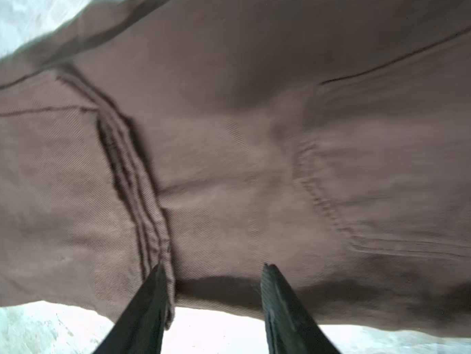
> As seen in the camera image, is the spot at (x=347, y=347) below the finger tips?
Yes.
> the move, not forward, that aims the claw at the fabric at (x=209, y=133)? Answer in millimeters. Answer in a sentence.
Centering the claw on the fabric at (x=209, y=133) means moving it 0 millimetres to the left and 25 millimetres up.
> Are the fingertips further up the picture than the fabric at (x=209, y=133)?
No.
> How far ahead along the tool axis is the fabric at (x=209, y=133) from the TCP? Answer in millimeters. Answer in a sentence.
The remaining forward travel before the fingers are even with the fabric at (x=209, y=133) is 80 millimetres.
